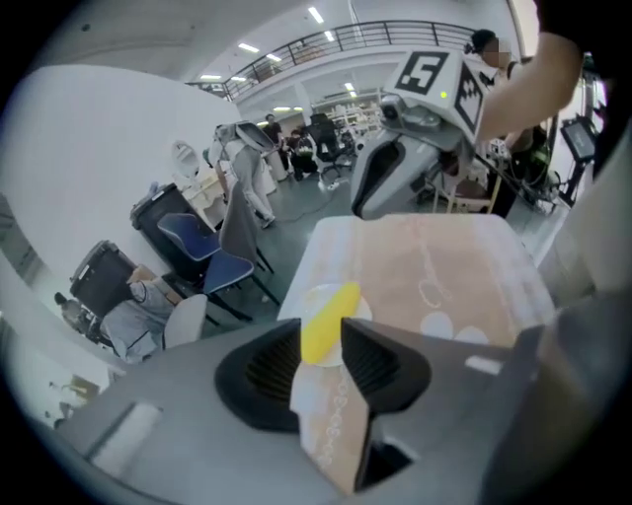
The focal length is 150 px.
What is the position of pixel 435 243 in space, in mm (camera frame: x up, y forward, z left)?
(18, 320, -295)

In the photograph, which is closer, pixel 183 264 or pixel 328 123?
pixel 183 264

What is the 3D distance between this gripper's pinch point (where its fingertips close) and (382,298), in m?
0.208

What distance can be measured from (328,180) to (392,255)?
2896 millimetres

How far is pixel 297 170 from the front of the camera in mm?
3304

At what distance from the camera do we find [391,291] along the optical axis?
279 millimetres

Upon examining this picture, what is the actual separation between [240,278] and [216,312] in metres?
0.906

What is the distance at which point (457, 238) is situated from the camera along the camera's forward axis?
0.309 m

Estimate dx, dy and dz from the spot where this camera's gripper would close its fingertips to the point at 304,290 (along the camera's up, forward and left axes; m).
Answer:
(-0.040, 0.225, 0.041)

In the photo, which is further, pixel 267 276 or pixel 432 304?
pixel 267 276

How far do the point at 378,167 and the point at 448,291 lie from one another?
280 mm

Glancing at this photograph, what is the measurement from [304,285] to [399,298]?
0.680 feet

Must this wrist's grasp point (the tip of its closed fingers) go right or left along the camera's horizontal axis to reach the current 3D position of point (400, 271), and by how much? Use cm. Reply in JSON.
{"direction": "right", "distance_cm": 17.0}

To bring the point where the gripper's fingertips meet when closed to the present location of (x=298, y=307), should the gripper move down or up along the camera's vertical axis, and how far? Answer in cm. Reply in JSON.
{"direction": "down", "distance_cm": 6.6}

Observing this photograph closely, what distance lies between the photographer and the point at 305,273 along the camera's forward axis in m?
0.365

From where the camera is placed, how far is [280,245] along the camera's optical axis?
1.722m

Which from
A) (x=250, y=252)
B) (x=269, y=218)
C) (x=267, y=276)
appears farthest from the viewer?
(x=269, y=218)

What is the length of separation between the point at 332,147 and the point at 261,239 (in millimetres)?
2199

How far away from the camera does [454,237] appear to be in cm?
31.3

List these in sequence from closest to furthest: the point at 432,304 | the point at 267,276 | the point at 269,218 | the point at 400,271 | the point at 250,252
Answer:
the point at 432,304, the point at 400,271, the point at 250,252, the point at 267,276, the point at 269,218

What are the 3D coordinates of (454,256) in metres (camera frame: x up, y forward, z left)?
(-0.016, 0.280, -0.320)

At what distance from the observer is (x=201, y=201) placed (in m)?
1.802

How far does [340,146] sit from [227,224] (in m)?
3.079

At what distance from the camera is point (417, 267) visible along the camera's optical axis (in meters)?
0.295

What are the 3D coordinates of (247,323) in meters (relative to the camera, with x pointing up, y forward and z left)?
(-0.618, 1.116, 0.606)

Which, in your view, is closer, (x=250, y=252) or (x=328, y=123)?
(x=250, y=252)

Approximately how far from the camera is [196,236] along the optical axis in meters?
1.195
